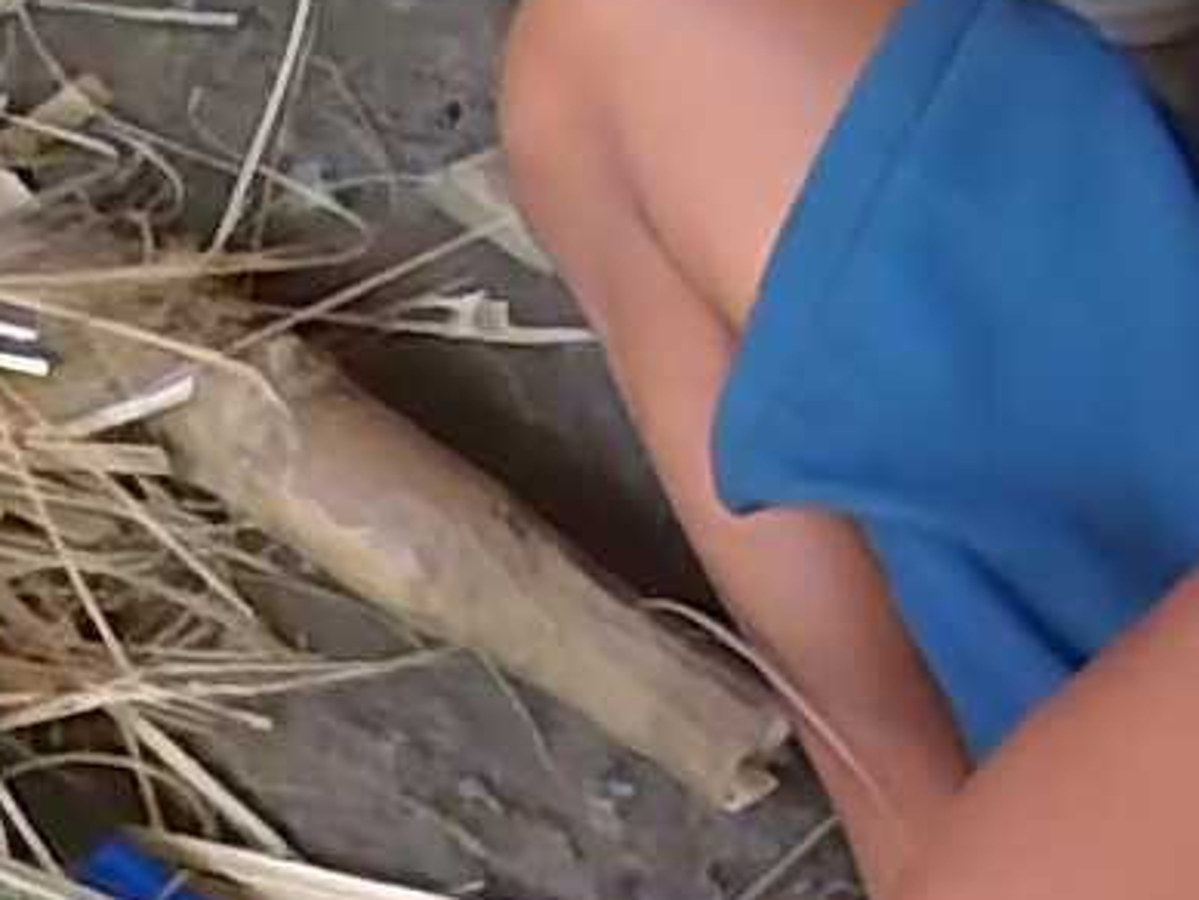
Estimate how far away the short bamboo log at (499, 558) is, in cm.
80.0
